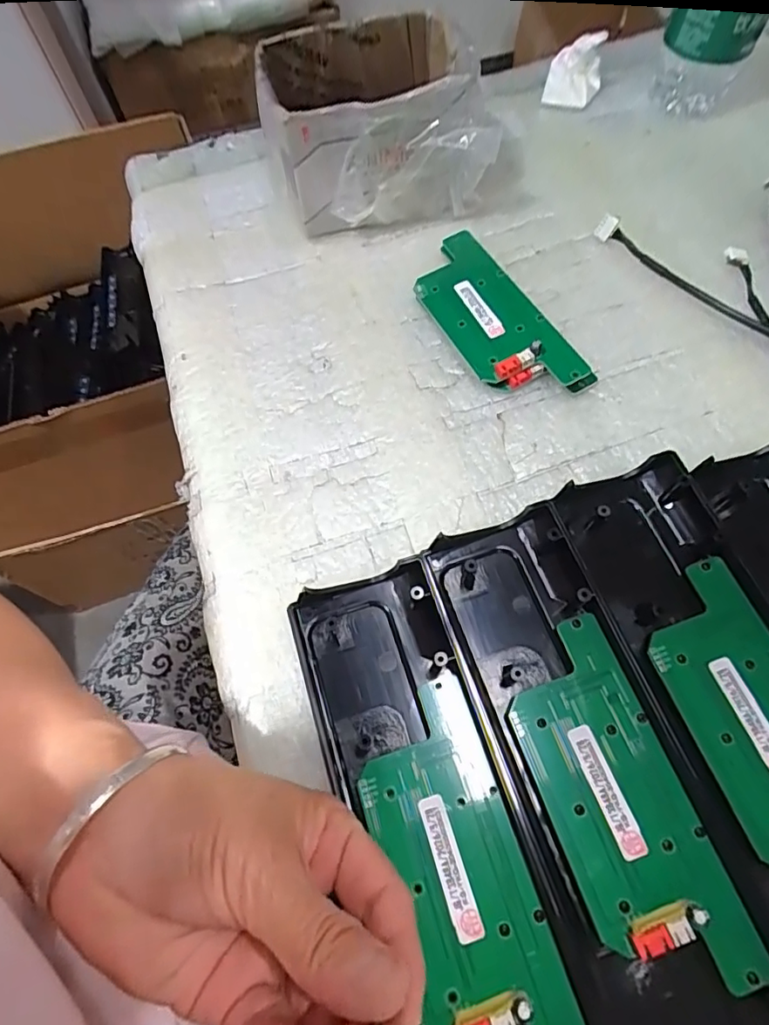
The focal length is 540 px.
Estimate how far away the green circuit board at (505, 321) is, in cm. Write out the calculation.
Edges: (443, 241), (577, 392)
True size ≈ 12.1 cm
Size in the image = √((577 − 443)² + (392 − 241)²) = 202 px
Depth = focal length × true size ÷ size in the image = 540 × 12.1 ÷ 202 = 32.3 cm
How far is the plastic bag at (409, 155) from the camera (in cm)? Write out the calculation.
Edges: (292, 186), (502, 133)
True size ≈ 13.5 cm
Size in the image = √((502 − 292)² + (186 − 133)²) = 217 px
Depth = focal length × true size ÷ size in the image = 540 × 13.5 ÷ 217 = 33.6 cm
